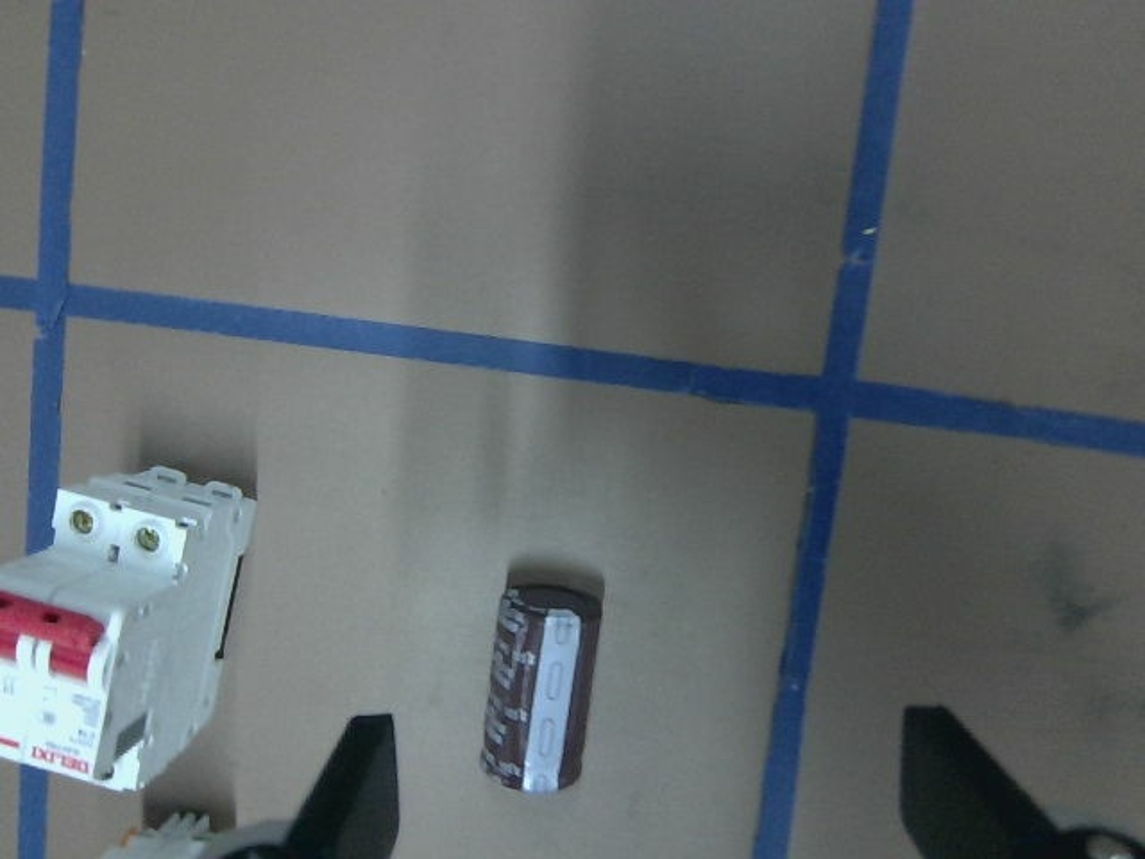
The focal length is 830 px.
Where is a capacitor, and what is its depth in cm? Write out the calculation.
Location: (546, 625)
Endpoints: (526, 792), (552, 587)
Apparent size = sqrt((552 - 526)^2 + (792 - 587)^2) = 207 px
Physical size ≈ 5.6 cm
Depth = focal length * physical size / apparent size = 830 * 5.6 / 207 = 22.5 cm
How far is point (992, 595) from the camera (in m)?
0.248
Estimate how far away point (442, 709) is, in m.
0.261
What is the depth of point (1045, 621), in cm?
24.9
